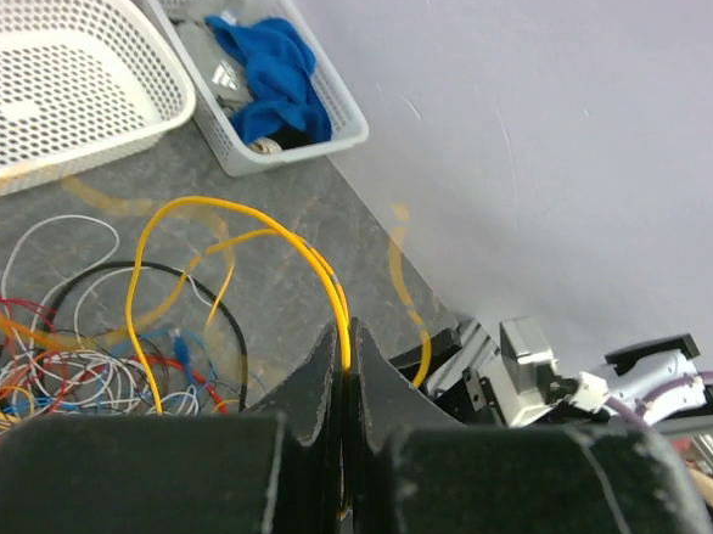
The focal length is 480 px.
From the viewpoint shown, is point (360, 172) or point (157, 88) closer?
point (157, 88)

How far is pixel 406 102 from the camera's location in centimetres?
77.3

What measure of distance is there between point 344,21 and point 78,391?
0.656m

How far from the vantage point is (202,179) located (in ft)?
2.232

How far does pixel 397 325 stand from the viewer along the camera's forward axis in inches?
30.94

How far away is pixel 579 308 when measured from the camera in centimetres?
77.1

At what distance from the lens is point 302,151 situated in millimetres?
669

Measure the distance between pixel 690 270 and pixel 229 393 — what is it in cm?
63.6

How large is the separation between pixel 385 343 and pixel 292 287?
17.5 centimetres

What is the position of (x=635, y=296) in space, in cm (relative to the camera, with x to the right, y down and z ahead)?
(41.8, 4.4, 71.1)

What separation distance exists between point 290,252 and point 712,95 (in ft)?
1.871

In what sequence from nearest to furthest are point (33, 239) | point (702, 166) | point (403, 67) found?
1. point (33, 239)
2. point (702, 166)
3. point (403, 67)

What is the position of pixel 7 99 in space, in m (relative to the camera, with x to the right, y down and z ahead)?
(-0.416, -0.200, 0.559)

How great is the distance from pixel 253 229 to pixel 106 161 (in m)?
0.210

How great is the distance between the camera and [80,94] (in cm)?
61.8

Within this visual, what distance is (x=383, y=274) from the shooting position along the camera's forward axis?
81.4cm

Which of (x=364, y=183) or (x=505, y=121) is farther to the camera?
(x=364, y=183)

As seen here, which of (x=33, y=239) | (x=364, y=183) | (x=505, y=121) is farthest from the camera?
(x=364, y=183)

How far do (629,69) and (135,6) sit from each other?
0.639 metres

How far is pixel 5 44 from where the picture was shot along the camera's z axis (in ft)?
1.912

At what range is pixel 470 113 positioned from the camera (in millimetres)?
725

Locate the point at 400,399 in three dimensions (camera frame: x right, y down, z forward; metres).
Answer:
(0.008, 0.023, 0.083)

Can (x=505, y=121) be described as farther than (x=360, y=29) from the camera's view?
No
